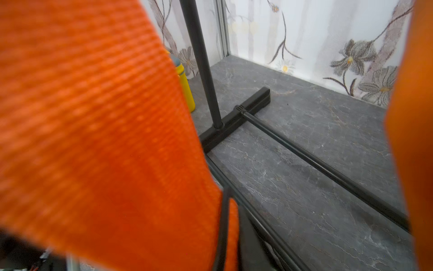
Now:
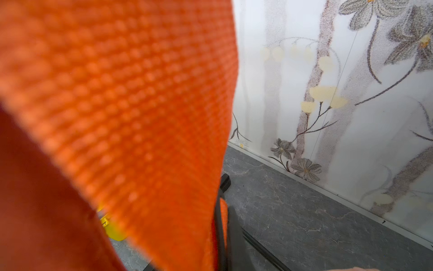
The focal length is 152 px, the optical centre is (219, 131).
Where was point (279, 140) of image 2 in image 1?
[350, 43]
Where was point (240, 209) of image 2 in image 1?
[282, 126]
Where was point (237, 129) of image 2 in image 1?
[283, 43]
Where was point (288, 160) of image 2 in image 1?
[356, 78]
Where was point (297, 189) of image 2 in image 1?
[367, 111]
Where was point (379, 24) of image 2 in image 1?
out of view
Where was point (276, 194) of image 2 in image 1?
[335, 115]
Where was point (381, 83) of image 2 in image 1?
out of view
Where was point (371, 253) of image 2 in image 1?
out of view
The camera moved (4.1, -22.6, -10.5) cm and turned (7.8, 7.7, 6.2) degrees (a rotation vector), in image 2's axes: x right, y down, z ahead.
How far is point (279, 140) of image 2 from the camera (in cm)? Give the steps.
Same point in image 1: (350, 43)
Lens distortion: small, but non-square pixels can throw off triangulation
Depth by eye: about 58.4 cm
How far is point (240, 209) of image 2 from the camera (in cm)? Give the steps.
Same point in image 1: (282, 126)
Lens distortion: small, but non-square pixels can throw off triangulation
Depth by eye: about 53.4 cm
